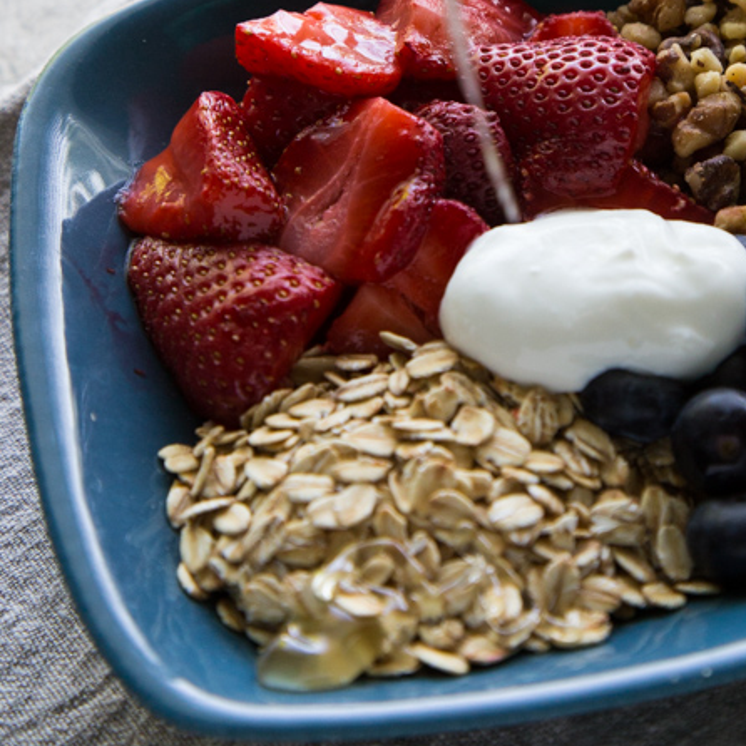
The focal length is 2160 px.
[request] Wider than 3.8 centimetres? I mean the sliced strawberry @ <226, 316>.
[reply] No
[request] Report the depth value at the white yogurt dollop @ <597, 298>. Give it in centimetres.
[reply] 29.9 centimetres
